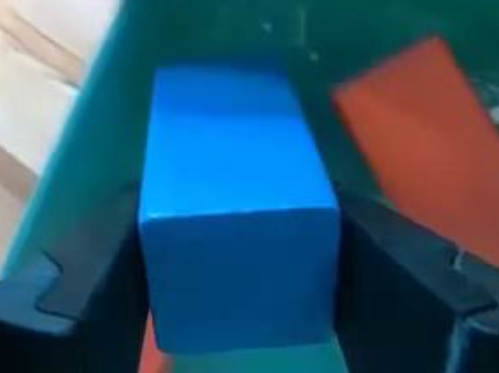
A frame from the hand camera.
If x were measured rightward from the left edge, which of the orange block at 452,181 and the image centre would have the higher x, the object or the centre? The object
Would a leftward swipe starting at the orange block at 452,181, as seen by the camera, head toward the blue block at 238,205? Yes
